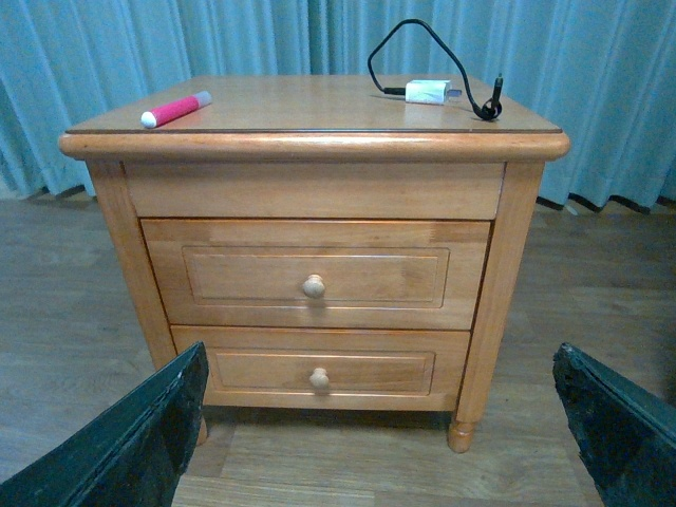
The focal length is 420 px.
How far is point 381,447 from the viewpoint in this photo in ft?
2.121

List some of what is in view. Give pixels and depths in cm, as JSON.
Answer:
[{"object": "drawer", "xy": [400, 277], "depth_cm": 46.8}]

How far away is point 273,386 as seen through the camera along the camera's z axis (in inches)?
22.24

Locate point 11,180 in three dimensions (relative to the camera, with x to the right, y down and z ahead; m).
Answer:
(-1.136, -0.272, 1.444)

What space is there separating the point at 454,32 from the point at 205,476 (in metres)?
1.151

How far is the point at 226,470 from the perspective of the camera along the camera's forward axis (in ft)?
2.029

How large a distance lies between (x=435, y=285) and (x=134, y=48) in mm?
1135

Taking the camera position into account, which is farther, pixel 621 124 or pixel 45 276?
pixel 621 124

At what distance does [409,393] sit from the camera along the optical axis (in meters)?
0.566

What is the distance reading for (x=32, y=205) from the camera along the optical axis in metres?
1.460

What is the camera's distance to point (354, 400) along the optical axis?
575 millimetres

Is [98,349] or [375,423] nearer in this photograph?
[375,423]

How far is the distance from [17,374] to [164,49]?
893mm

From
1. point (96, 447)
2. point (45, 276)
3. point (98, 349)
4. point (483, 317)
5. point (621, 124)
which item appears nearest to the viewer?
point (96, 447)

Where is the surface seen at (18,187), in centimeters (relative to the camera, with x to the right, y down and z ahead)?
(-111.7, -24.8, 145.2)

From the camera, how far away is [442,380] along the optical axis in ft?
1.806

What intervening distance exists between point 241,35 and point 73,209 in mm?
820

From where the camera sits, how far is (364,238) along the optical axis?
0.444 m
